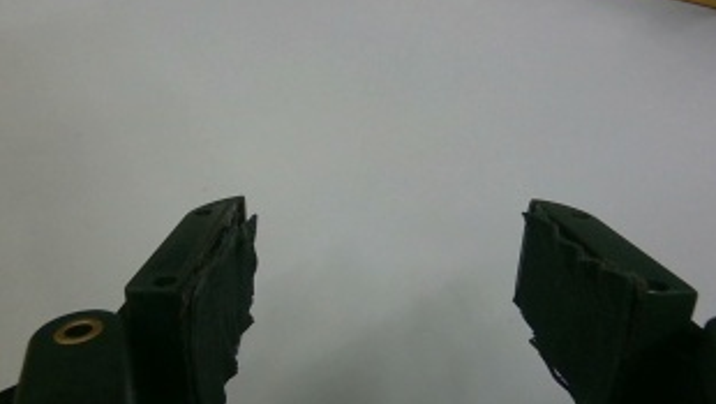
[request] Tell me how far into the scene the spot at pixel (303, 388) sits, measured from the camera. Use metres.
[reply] 0.148 m
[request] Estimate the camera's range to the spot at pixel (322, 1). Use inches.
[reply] 11.8 in
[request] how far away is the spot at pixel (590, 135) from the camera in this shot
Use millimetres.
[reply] 230 mm
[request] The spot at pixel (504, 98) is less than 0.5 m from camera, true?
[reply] yes
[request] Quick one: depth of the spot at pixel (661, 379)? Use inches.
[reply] 2.9 in
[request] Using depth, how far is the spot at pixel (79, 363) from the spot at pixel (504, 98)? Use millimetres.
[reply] 224 mm
